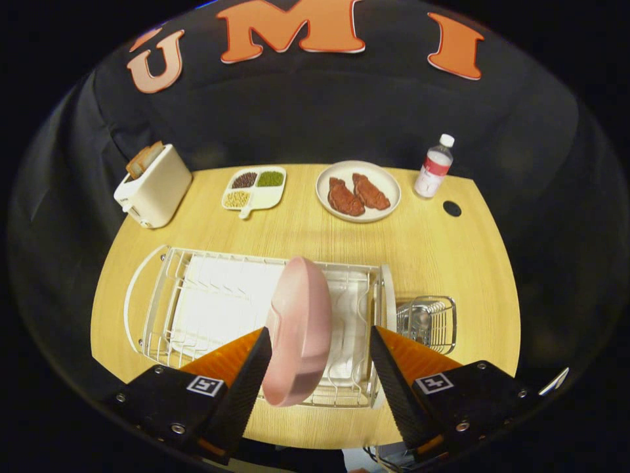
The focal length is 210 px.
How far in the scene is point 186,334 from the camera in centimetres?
31.5

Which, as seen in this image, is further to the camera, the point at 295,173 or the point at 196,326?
the point at 295,173

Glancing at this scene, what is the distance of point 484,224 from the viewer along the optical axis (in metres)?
0.430

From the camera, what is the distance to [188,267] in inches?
15.32

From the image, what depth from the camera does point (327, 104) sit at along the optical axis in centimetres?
43.7

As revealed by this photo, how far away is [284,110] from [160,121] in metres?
0.450

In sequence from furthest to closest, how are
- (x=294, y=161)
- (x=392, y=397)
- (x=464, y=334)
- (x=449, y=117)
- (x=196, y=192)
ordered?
(x=294, y=161) → (x=196, y=192) → (x=449, y=117) → (x=464, y=334) → (x=392, y=397)

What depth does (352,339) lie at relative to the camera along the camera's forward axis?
30.6cm

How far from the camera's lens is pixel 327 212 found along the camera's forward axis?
1.558 ft

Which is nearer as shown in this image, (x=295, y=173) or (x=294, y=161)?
(x=295, y=173)

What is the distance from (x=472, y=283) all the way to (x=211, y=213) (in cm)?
62.9

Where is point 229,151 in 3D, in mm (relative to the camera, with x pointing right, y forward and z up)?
(-280, 615, 322)

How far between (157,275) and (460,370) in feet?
1.781

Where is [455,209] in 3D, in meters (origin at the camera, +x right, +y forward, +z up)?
(0.354, 0.459, 0.081)

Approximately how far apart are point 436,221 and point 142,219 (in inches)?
28.35

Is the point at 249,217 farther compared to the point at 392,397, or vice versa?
the point at 249,217

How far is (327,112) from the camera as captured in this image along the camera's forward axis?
45.9cm

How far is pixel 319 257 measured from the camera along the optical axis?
1.343 feet

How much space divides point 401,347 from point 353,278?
0.859ft

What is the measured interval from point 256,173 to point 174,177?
0.233 meters

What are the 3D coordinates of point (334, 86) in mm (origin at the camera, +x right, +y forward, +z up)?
(43, 384, 406)

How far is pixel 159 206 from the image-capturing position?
42.6 cm

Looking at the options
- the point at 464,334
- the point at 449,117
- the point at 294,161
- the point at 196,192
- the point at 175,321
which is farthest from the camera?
the point at 294,161
